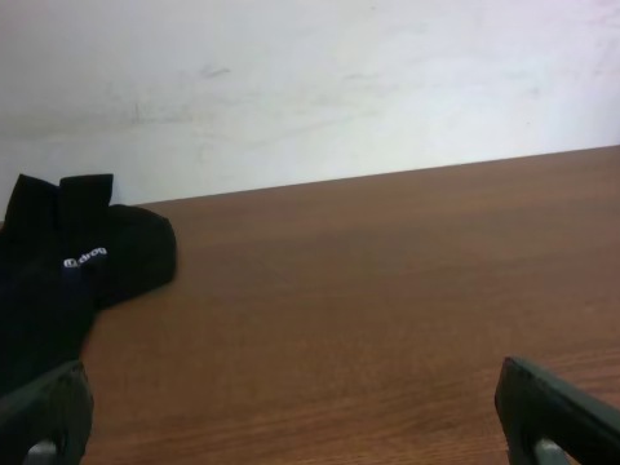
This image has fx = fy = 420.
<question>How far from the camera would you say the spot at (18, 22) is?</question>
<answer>48.3 centimeters from the camera.</answer>
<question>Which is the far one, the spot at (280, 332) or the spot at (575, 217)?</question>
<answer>The spot at (575, 217) is further.</answer>
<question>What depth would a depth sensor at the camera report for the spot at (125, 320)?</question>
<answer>Somewhere near 38.0 centimeters.</answer>
